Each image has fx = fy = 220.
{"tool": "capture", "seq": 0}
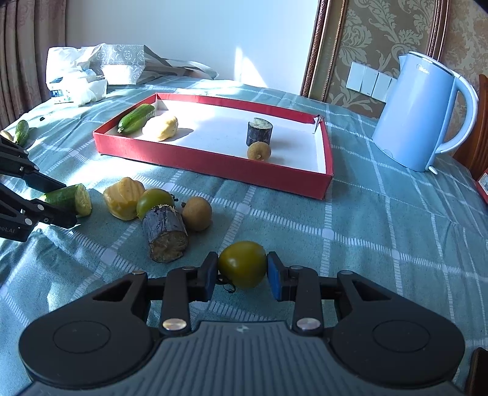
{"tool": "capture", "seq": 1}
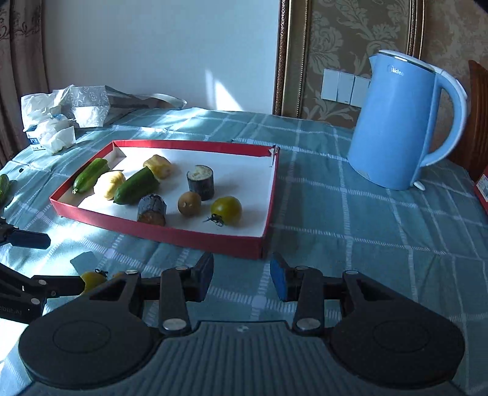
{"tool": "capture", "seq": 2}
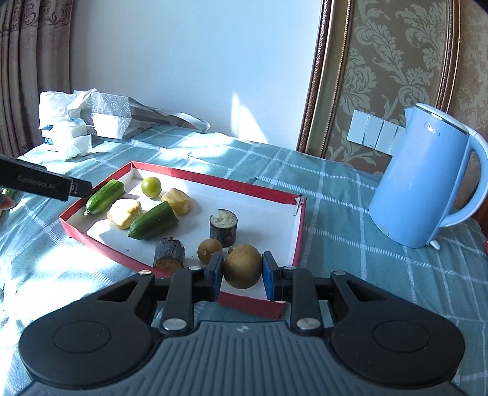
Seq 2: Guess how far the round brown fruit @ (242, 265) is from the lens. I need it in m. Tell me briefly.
Approximately 0.126 m.
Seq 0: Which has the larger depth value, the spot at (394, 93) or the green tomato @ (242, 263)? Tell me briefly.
The spot at (394, 93), I'd say.
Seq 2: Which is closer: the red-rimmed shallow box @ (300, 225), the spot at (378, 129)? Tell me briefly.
Closer: the red-rimmed shallow box @ (300, 225)
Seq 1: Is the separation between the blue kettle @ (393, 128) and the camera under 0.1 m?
nope
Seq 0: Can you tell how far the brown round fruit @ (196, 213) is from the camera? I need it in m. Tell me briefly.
Around 0.192 m.
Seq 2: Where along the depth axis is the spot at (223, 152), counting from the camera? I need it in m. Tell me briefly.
Roughly 0.527 m.
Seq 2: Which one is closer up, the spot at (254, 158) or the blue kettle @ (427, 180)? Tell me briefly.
Should be the blue kettle @ (427, 180).
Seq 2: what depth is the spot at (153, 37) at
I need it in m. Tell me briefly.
Close to 0.658 m.
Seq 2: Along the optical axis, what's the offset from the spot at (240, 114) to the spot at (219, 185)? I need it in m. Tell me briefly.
Around -0.365 m, I think.
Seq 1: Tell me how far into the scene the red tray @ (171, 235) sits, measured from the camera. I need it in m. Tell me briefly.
Roughly 0.231 m.
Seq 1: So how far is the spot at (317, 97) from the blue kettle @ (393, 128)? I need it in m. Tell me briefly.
Around 0.327 m, point to point.
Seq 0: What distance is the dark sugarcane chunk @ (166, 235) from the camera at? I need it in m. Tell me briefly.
Roughly 0.163 m from the viewpoint.
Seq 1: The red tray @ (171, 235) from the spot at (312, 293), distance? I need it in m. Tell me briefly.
roughly 0.186 m
